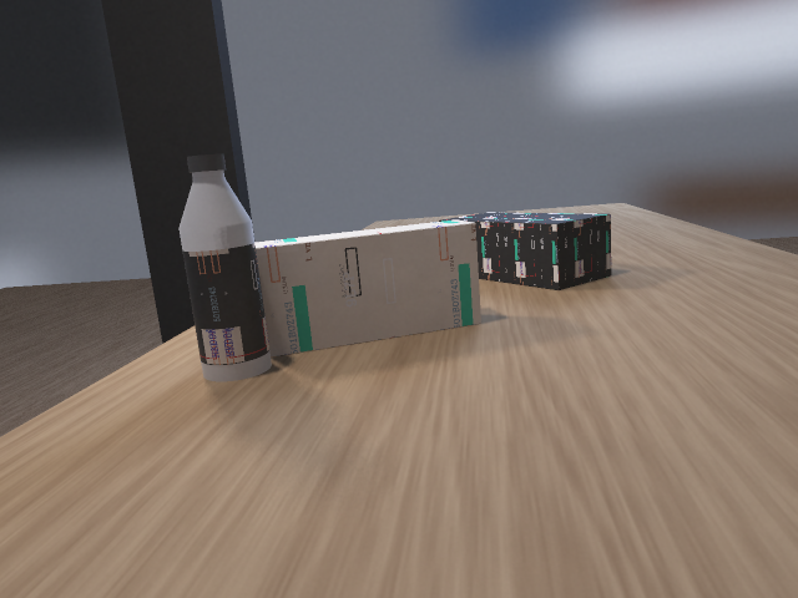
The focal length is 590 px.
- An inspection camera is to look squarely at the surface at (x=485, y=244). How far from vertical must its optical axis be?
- approximately 90 deg
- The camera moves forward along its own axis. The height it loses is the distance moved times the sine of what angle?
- approximately 12 deg
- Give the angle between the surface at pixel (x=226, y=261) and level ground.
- approximately 90 deg
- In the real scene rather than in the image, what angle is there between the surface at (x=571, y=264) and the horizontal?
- approximately 90 deg
